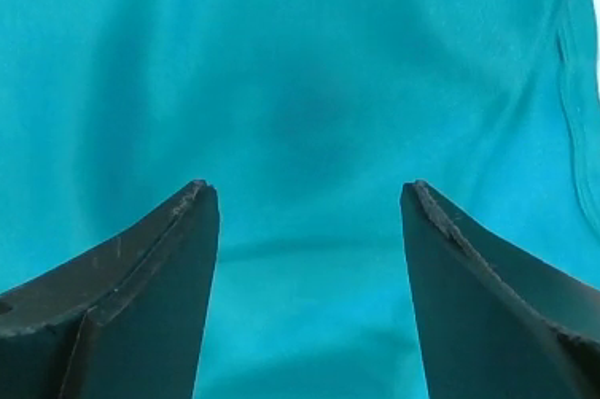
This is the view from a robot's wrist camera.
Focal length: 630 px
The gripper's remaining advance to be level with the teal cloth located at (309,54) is 4 cm.
